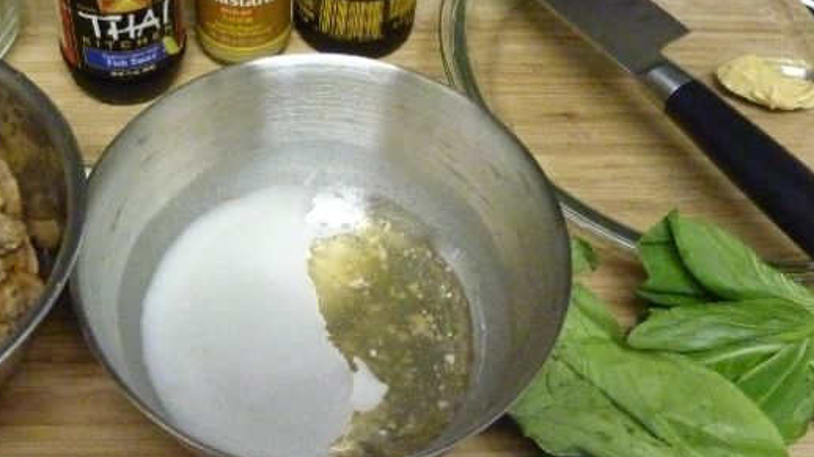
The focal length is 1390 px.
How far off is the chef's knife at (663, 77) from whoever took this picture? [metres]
0.558 m
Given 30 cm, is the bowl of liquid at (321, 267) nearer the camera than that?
No
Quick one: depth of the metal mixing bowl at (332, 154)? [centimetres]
55.7 cm
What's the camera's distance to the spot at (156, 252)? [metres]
0.532 m
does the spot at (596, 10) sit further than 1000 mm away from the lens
No
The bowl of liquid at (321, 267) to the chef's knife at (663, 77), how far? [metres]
0.159 m
